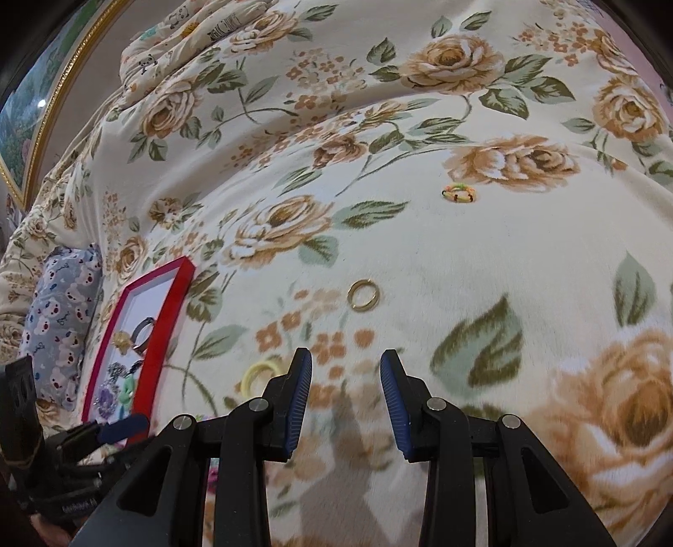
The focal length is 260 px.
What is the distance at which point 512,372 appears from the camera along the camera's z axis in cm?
11.0

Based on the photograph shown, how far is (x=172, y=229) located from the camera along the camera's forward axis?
19.41 inches

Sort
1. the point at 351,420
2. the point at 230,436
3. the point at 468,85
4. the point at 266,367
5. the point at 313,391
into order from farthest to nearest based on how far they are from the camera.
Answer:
the point at 468,85 > the point at 266,367 > the point at 313,391 > the point at 351,420 > the point at 230,436

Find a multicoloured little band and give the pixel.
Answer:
(459, 193)

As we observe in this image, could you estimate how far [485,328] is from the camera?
132 mm

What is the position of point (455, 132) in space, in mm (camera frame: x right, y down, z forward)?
(149, -205, 270)

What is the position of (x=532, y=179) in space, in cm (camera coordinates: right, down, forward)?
(17.8, -10.1, 17.7)

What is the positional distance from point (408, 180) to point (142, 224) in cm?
63.1

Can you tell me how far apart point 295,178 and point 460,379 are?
1.112 feet

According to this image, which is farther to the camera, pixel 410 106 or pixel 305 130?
pixel 305 130

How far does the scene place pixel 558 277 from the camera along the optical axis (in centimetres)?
12.4

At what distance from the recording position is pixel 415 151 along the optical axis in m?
0.274

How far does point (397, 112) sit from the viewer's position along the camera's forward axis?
339 millimetres

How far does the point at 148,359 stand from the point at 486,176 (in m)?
0.416

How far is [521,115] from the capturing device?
24.6 cm

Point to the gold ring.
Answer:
[363,295]

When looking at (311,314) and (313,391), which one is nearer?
(313,391)

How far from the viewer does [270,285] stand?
238 millimetres

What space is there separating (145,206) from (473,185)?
0.671 m

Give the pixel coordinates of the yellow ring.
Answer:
[256,374]
